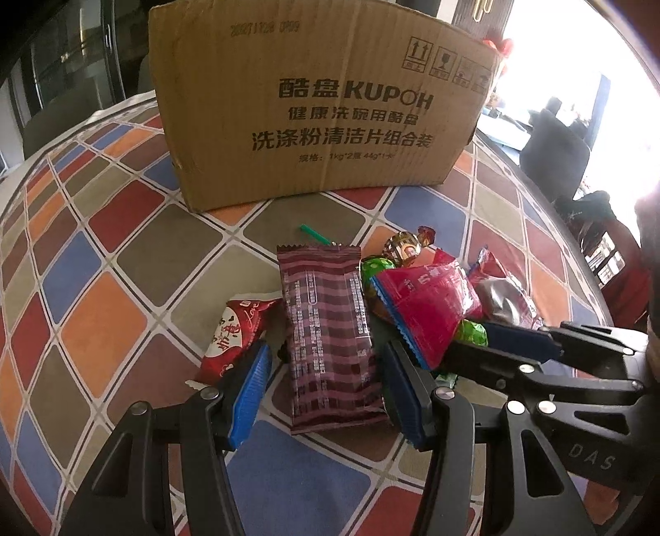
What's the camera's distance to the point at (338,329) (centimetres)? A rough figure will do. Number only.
12
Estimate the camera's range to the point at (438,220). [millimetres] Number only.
196
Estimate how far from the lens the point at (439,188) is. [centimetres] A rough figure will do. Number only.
22
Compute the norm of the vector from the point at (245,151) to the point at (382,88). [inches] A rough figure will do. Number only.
4
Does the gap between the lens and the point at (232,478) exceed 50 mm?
yes
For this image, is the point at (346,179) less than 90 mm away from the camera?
no
